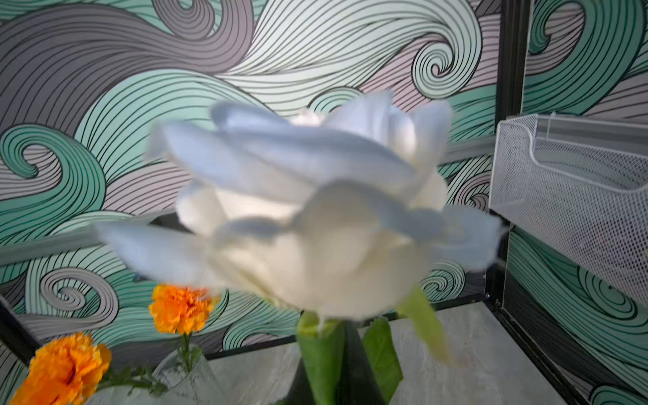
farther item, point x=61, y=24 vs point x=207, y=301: Point x=61, y=24
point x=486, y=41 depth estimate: 16.7 inches
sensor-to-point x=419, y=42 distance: 16.5 inches
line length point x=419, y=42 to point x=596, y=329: 21.8 inches
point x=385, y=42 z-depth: 16.4 inches
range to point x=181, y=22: 15.4 inches
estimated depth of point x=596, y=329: 15.0 inches
